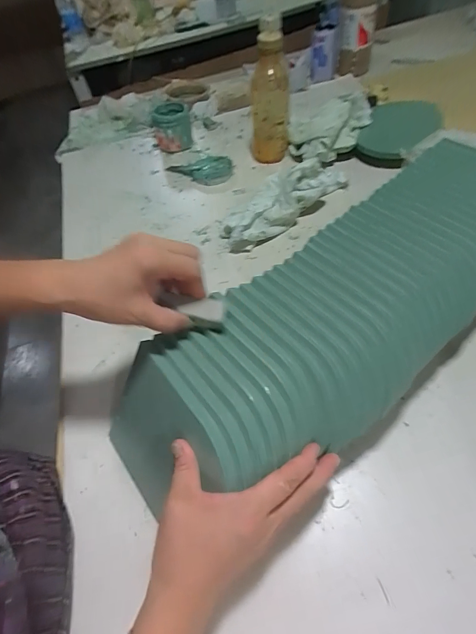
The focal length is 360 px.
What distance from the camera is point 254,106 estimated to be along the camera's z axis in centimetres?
64.7

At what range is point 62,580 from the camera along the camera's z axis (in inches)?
12.10

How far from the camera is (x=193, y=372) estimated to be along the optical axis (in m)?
0.326

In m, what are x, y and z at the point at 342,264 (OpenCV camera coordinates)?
(0.113, -0.057, 0.385)

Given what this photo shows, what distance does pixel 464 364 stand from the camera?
17.06 inches

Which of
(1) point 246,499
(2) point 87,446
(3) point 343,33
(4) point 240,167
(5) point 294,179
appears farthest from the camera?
(3) point 343,33

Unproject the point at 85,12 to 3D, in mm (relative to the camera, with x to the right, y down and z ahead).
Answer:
(-502, -1003, 1169)

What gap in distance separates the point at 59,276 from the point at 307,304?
23.3 centimetres

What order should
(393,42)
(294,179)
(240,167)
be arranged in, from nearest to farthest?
(294,179) → (240,167) → (393,42)

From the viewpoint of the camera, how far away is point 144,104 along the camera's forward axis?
3.037 ft

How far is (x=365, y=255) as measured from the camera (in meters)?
0.390

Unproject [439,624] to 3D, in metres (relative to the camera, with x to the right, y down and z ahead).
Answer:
(0.166, 0.254, 0.294)

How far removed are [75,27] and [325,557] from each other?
1.762 meters

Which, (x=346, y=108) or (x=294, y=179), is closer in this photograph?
(x=294, y=179)

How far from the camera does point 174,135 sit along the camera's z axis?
0.750 meters

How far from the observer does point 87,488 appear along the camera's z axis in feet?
1.289

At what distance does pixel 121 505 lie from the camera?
1.246ft

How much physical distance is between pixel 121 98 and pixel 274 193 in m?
0.714

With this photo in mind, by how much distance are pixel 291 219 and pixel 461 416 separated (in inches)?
14.75

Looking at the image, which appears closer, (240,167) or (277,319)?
(277,319)

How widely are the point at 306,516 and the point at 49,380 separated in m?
1.666

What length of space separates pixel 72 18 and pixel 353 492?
1.713 metres

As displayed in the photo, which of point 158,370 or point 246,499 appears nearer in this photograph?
point 246,499
